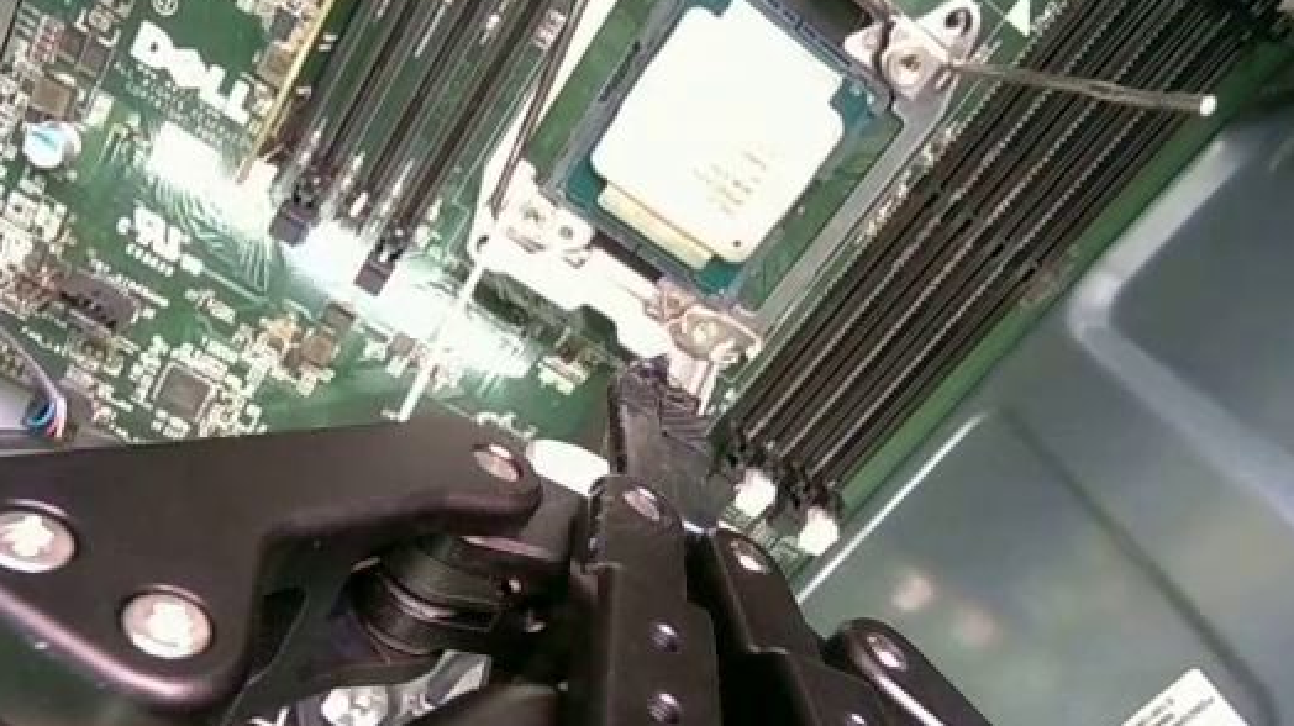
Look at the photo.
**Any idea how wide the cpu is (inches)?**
1.7

